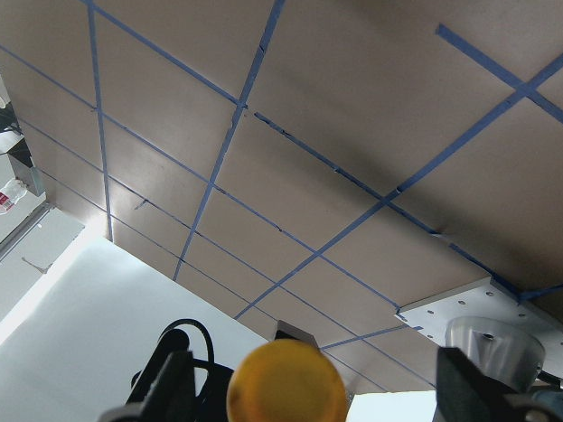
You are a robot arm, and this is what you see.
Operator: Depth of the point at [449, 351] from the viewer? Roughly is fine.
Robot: 14 cm
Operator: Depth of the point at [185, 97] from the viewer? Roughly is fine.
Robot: 61 cm
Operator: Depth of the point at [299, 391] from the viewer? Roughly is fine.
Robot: 15 cm
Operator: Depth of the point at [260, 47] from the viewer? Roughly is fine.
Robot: 48 cm
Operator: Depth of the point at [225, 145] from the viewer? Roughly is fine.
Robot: 66 cm
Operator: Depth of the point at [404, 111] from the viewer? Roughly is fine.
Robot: 46 cm
